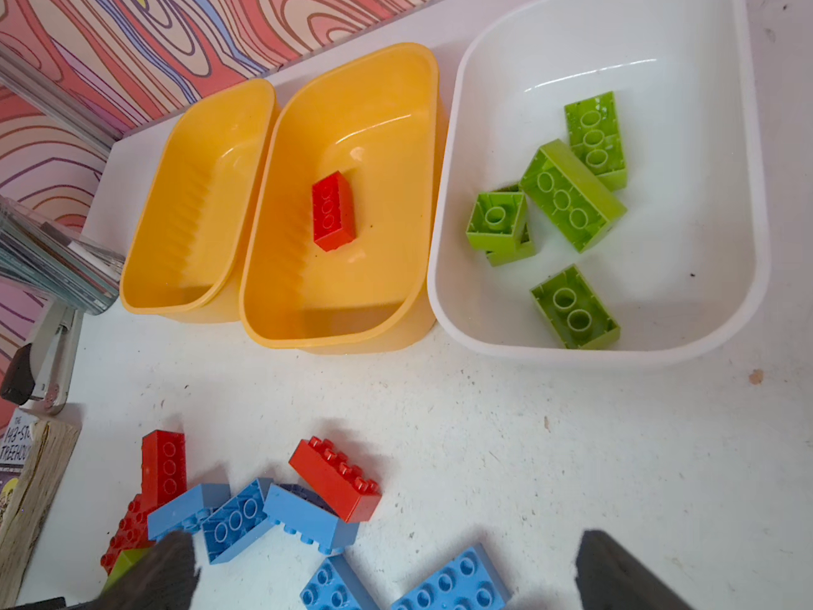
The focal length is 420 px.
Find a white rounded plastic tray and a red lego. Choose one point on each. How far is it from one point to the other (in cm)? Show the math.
White rounded plastic tray: at (642, 35), depth ~ 29.4 cm
Red lego: at (352, 494), depth ~ 27.7 cm
Gap across the image ~ 35.9 cm
Depth gap = 29.4 - 27.7 = 1.7 cm
Total distance = sqrt(gap across the image**2 + depth gap**2) = sqrt(35.9**2 + 1.7**2) = 35.9 cm
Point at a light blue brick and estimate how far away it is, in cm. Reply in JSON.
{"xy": [460, 595], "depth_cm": 23.9}
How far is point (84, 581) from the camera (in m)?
0.41
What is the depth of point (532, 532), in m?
0.25
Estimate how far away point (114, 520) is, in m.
0.42
